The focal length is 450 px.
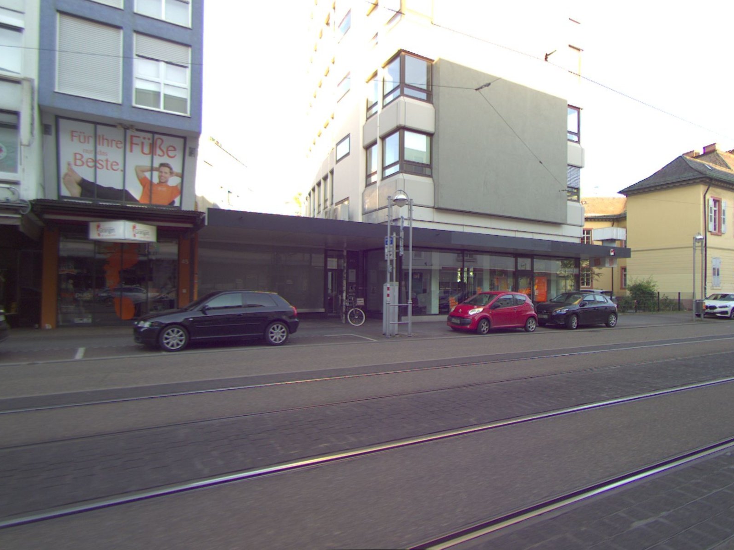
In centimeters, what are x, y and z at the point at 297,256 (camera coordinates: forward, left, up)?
(1952, 296, 75)

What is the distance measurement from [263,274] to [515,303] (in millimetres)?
10050

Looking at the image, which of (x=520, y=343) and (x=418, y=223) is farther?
(x=418, y=223)

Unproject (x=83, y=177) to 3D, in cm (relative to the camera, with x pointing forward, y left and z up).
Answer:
(1489, 913, 302)

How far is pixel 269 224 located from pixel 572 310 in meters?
12.4

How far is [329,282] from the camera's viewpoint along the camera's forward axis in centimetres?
2564

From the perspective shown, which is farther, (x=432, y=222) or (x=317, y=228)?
(x=432, y=222)

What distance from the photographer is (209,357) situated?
9396mm

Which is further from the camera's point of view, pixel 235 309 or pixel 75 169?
pixel 75 169

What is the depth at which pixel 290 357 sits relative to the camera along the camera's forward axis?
9.46 meters

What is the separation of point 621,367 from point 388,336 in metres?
7.14

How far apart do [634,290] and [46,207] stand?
98.8 feet

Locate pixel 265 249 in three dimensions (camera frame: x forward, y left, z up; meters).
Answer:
(18.85, 4.20, 1.03)

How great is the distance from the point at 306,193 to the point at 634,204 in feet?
83.6

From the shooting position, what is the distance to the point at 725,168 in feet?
123

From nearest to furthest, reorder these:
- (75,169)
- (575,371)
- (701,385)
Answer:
(701,385) → (575,371) → (75,169)

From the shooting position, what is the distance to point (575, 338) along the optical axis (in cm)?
1297

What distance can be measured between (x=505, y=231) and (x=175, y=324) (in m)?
16.5

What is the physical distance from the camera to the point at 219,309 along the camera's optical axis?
11.4 meters

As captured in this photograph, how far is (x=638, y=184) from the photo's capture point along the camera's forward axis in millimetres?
34073

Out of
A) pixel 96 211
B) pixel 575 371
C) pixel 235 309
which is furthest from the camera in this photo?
pixel 96 211

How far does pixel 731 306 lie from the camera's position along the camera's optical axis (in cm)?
2497

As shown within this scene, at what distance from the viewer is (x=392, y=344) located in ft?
37.2
